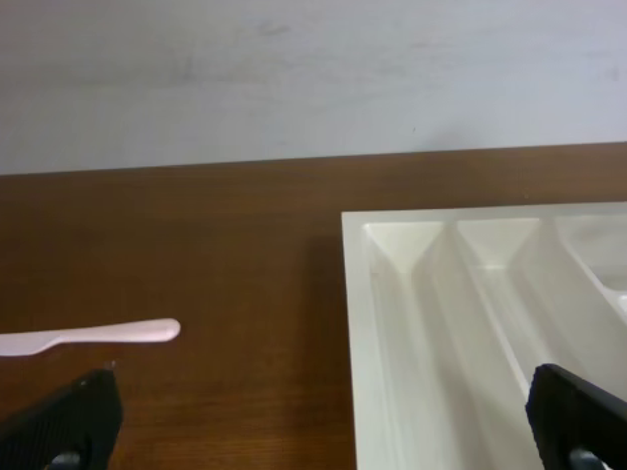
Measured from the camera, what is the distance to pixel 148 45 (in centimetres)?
54.4

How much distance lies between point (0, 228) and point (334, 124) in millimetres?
424

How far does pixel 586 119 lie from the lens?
593mm

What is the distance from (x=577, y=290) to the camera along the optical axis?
0.958 ft

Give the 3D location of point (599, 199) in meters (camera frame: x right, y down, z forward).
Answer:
(0.326, -0.041, 0.478)

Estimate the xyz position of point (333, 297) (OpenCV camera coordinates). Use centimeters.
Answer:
(1.7, 5.3, 36.9)

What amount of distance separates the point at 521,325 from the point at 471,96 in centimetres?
36.1

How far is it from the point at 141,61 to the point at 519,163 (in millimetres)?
510

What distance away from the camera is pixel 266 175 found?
0.577 metres

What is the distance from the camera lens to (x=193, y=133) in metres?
0.600

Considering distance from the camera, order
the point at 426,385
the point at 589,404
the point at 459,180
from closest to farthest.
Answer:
the point at 589,404, the point at 426,385, the point at 459,180

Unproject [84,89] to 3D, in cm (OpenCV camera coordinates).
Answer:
(-29.7, -18.9, 56.9)

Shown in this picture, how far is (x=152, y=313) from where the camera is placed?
0.367 meters

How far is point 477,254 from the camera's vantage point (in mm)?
369

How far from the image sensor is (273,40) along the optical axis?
542 millimetres

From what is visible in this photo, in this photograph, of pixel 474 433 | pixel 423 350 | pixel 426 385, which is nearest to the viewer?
pixel 474 433

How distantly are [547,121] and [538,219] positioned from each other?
31.5 centimetres

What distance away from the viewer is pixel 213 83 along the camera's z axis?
1.861 feet

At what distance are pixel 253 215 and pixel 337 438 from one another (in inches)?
11.30

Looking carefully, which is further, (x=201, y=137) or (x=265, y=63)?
(x=201, y=137)

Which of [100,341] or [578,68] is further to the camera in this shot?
[578,68]

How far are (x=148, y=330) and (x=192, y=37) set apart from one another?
1.233 ft

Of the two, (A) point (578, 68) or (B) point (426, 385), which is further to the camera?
(A) point (578, 68)
